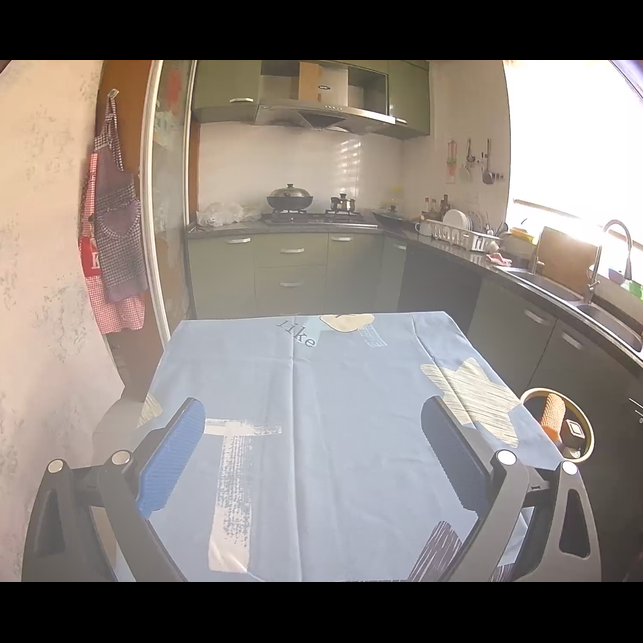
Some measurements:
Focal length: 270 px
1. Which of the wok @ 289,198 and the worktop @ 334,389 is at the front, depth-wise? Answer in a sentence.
The worktop is closest.
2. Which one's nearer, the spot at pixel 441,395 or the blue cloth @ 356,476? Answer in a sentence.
The blue cloth @ 356,476 is closer to the camera.
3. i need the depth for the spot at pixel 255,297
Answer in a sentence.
The depth is 165.4 cm.
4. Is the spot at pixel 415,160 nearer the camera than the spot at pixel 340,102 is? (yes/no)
no
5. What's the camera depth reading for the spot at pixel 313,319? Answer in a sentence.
That's 55.3 cm.
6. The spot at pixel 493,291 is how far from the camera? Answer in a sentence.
That's 93.1 cm.
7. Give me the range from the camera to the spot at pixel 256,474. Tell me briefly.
Around 25.7 cm.
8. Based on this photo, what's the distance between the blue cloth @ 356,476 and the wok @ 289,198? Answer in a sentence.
I get 165.4 cm.
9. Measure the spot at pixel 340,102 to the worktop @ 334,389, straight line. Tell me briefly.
191.6 cm or so.
